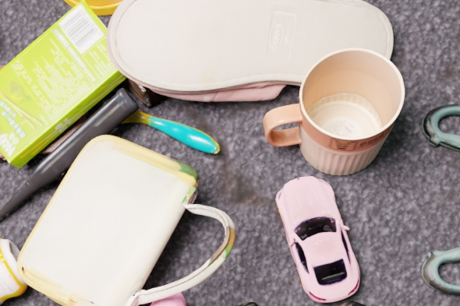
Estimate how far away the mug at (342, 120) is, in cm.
64.3
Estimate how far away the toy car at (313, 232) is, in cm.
65.7
